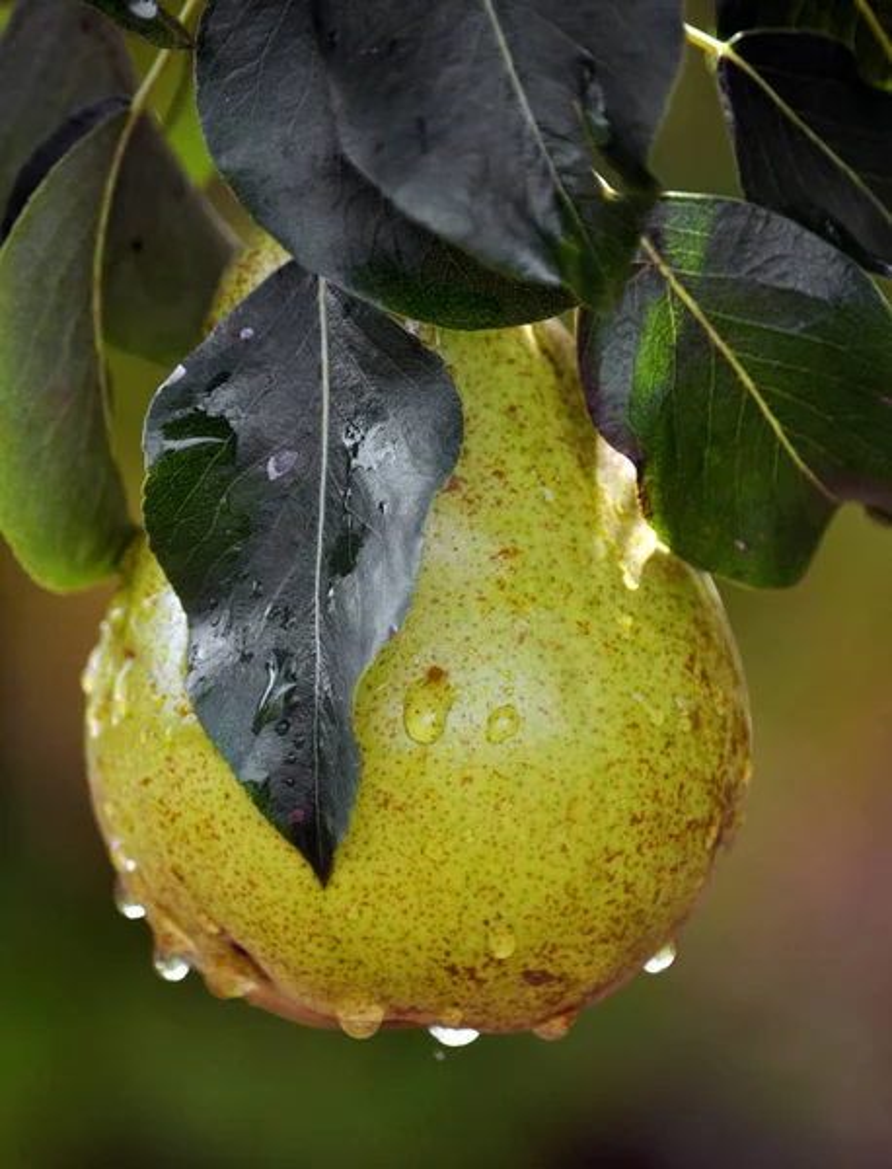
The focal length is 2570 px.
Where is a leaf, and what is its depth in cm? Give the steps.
Pixel: (297, 532)
Opposite edges: (308, 275), (320, 877)
Apparent size = sqrt((320 - 308)^2 + (877 - 275)^2) = 602 px
Real size ≈ 6.4 cm
Distance from the camera = focal length * real size / apparent size = 2570 * 6.4 / 602 = 27.3 cm
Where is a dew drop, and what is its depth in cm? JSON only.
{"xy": [429, 706], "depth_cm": 28.9}
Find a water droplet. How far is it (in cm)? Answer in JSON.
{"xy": [275, 690], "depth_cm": 26.6}
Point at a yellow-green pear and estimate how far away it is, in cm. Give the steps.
Pixel: (460, 749)
Opposite edges: (221, 994), (653, 538)
Apparent size = sqrt((653 - 221)^2 + (994 - 538)^2) = 628 px
Real size ≈ 7.3 cm
Distance from the camera = focal length * real size / apparent size = 2570 * 7.3 / 628 = 29.9 cm
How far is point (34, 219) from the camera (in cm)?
31.0
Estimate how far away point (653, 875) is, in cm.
29.9
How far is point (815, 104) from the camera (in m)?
0.299
